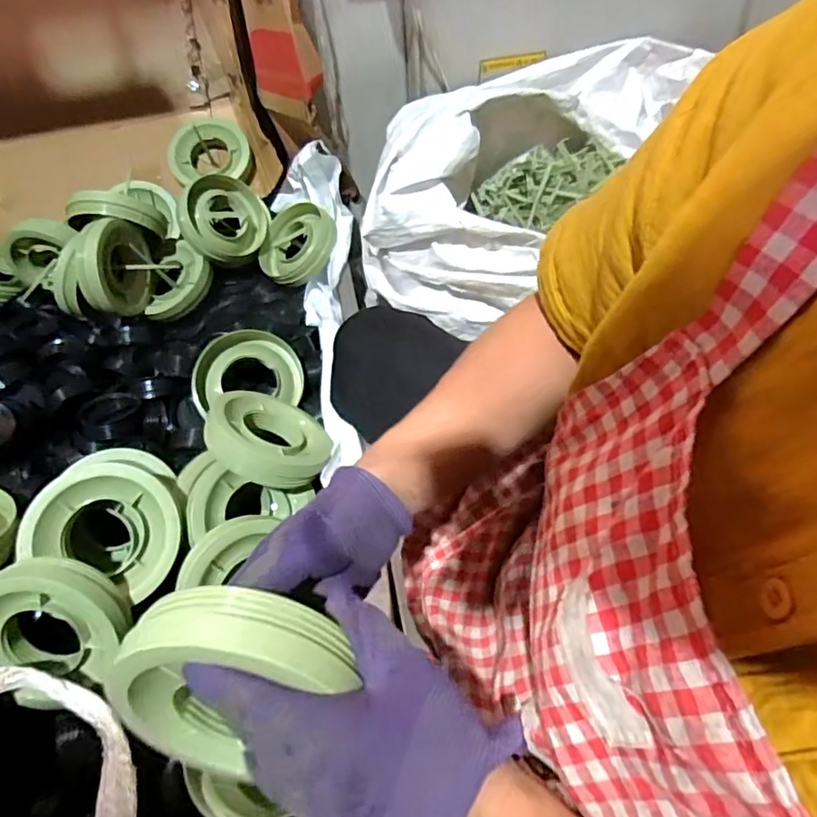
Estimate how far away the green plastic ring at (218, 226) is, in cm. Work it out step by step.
Edge pixels: (178, 220), (270, 220)
True size ~ 14.5 cm
Size in pixels = 270 - 178 = 92 px
Focal length ~ 550 px
Distance from the camera = focal length * true size / size in pixels = 550 * 14.5 / 92 = 86.7 cm
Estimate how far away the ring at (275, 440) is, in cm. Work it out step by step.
Edge pixels: (206, 415), (325, 466)
True size ~ 14.1 cm
Size in pixels = sqrt((325 - 206)**2 + (466 - 415)**2) = 129 px
Distance from the camera = focal length * true size / size in pixels = 550 * 14.1 / 129 = 60.1 cm
